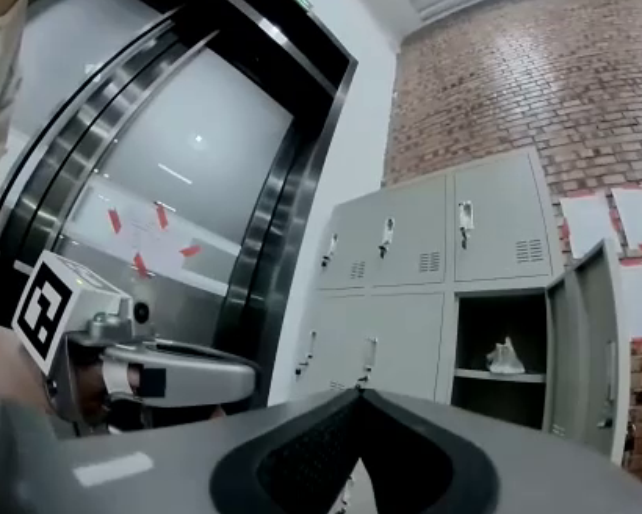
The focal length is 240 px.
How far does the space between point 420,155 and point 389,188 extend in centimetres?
75.2

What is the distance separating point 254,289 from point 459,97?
1909mm

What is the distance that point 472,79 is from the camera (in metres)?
1.398

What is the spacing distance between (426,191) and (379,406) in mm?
855

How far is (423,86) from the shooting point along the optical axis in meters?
1.781

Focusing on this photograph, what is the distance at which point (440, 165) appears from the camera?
1.304 meters

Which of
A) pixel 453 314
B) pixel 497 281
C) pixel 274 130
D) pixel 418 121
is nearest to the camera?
pixel 497 281

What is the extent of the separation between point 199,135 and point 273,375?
1097 mm

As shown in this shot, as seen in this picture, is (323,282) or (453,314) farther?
(323,282)

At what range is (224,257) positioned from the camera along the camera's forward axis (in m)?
1.042

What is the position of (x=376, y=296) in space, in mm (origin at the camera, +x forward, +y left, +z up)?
(778, -187, -136)

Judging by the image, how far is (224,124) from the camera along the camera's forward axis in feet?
3.673

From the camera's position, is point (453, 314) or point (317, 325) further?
point (317, 325)

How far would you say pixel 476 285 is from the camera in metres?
0.542

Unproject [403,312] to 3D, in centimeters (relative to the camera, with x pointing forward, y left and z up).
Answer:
(67.9, -24.9, -17.1)

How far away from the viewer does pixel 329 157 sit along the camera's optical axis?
50.60 inches

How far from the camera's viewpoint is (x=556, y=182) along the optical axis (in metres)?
0.753

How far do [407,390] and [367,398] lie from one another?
604 mm

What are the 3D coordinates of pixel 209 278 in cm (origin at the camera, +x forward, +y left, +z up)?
(98.3, 47.3, -8.3)

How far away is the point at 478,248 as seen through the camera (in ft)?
1.895

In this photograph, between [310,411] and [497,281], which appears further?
[497,281]

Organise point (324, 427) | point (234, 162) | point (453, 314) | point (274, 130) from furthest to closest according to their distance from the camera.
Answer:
point (274, 130) > point (234, 162) > point (453, 314) > point (324, 427)

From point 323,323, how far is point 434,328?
1.491 ft
